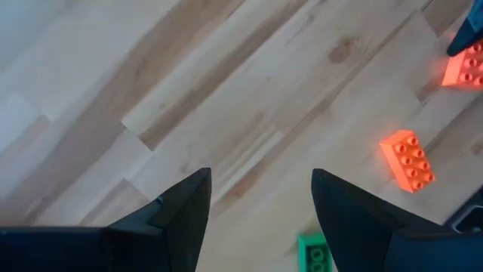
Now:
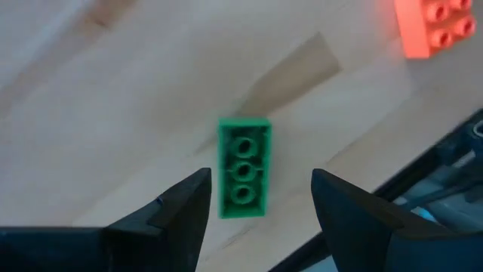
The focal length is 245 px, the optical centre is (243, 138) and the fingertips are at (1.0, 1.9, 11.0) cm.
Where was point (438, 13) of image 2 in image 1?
[407, 161]
